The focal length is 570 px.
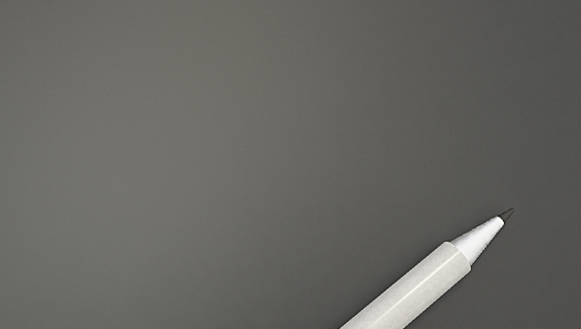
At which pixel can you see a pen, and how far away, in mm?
(383, 318), 120 mm

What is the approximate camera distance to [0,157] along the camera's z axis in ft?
0.413

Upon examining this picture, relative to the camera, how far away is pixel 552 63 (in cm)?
14.8

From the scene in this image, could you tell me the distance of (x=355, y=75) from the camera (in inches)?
5.52

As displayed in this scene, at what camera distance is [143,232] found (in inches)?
4.97

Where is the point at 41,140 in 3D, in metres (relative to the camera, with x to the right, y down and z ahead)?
(-0.054, -0.005, 0.128)

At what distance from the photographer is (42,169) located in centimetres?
12.6

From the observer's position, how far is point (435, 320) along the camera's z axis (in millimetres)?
130

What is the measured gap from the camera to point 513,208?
0.138m

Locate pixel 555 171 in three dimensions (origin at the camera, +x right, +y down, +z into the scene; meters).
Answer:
(0.067, 0.002, 0.142)

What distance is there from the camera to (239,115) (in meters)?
0.134
